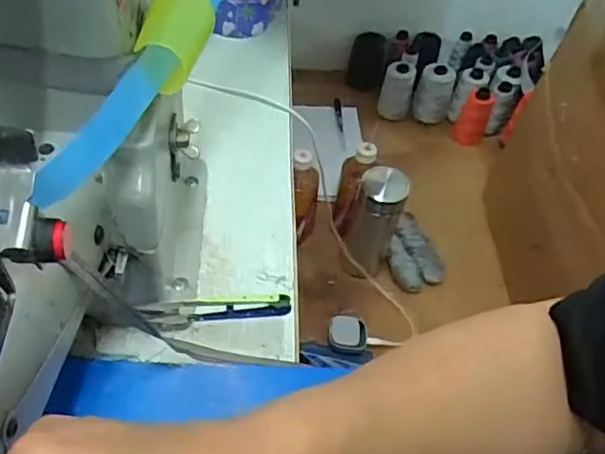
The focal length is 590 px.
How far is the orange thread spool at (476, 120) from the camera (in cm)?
113.7
